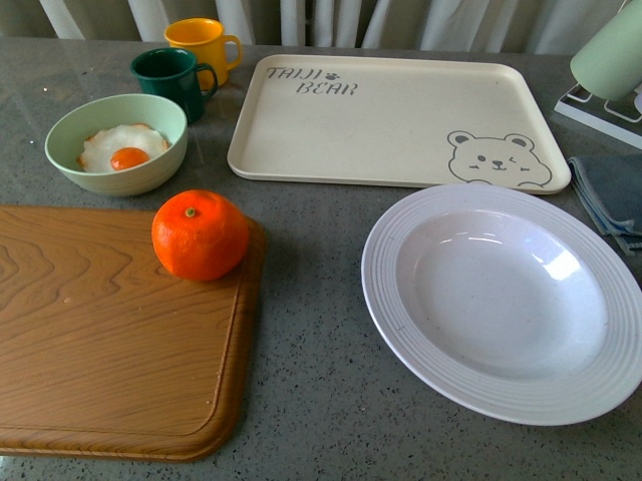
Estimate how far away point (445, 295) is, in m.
0.346
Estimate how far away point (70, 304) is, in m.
0.317
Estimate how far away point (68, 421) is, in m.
0.262
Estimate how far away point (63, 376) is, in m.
0.280
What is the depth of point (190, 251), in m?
0.295
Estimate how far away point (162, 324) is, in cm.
30.5
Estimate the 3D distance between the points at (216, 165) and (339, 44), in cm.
33.7
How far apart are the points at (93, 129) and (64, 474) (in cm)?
33.5
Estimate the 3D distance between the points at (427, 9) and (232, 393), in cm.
62.8
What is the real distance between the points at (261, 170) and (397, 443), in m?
0.314
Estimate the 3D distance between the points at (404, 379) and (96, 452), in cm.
21.9
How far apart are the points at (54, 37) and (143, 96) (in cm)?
34.0
